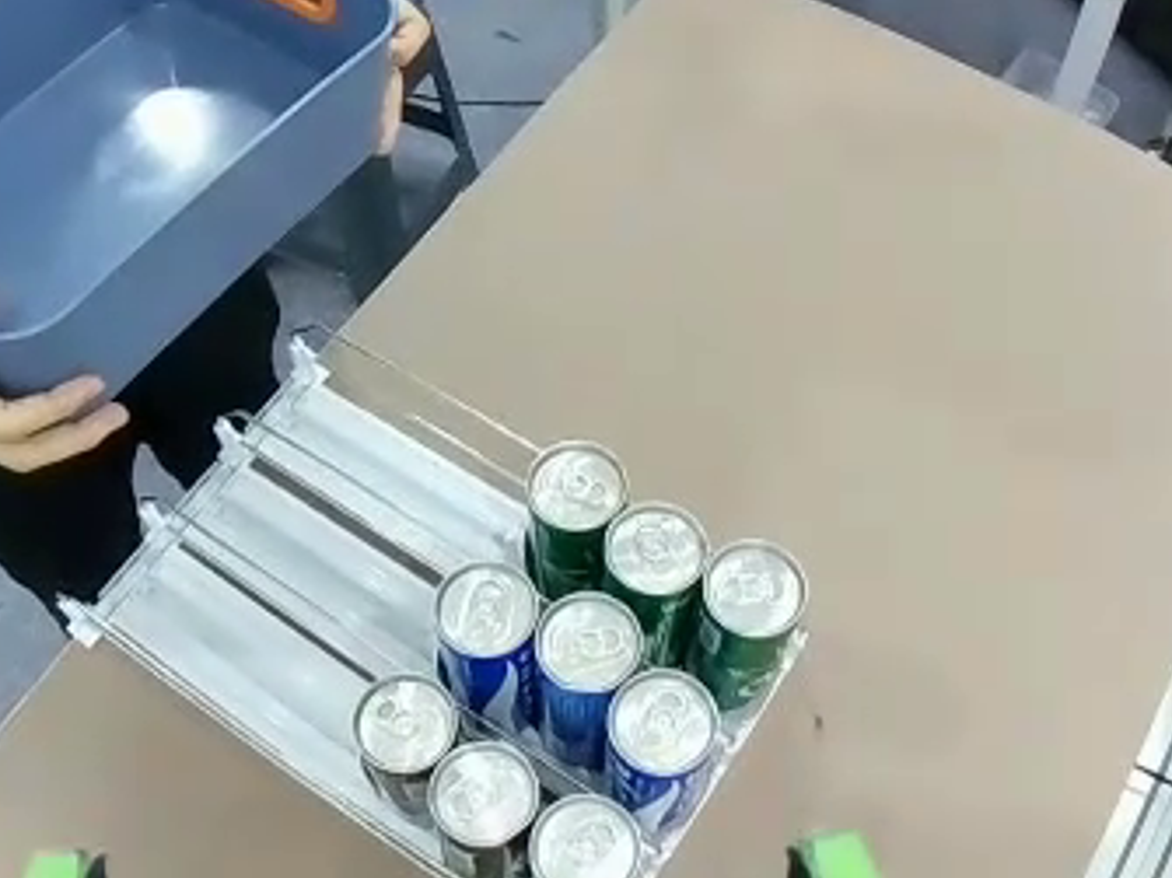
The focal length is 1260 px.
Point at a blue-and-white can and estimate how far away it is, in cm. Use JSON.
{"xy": [484, 606], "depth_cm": 60.7}
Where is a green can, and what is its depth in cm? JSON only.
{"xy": [753, 585], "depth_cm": 59.9}
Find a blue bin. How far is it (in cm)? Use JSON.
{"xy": [141, 106], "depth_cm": 67.7}
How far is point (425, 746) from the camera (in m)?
0.59
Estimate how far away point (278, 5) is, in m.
0.66
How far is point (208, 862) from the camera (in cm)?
69.5
